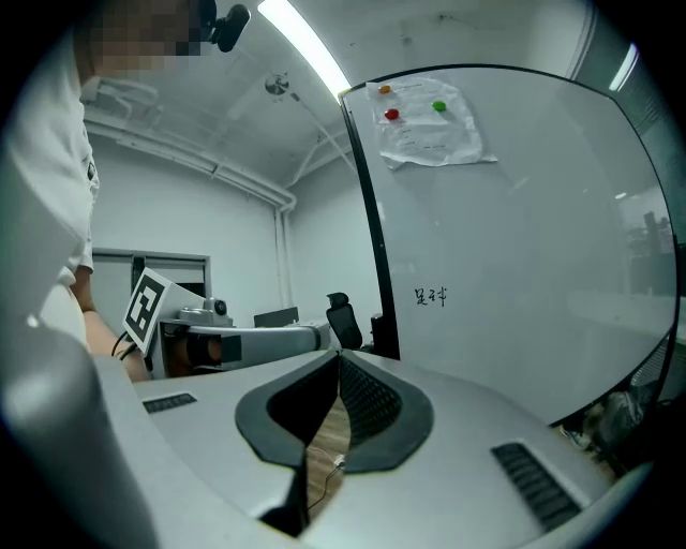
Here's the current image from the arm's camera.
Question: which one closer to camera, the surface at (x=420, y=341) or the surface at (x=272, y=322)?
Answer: the surface at (x=420, y=341)

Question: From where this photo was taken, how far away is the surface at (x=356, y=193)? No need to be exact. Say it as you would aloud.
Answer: eight feet

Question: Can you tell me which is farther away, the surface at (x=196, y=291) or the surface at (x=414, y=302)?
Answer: the surface at (x=196, y=291)

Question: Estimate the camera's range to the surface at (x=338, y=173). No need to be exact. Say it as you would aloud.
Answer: eight feet

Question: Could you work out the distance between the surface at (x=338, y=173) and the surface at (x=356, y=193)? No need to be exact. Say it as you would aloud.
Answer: two feet

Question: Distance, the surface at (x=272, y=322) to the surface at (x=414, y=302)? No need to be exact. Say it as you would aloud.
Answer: eight feet

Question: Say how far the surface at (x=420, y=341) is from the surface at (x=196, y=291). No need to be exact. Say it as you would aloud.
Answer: eight feet

